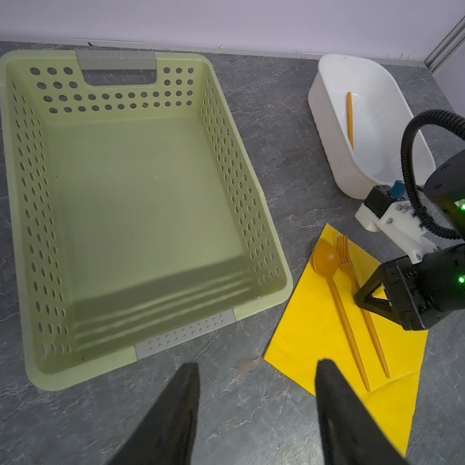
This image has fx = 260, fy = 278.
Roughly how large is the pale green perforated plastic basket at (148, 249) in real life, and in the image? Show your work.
Actual size ≈ 29.6 cm
Edges: (132, 52), (161, 349)
Size in pixels = √((161 - 132)² + (349 - 52)²) = 298 px
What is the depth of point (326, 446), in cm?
7.1
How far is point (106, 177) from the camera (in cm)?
32.0
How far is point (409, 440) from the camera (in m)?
0.316
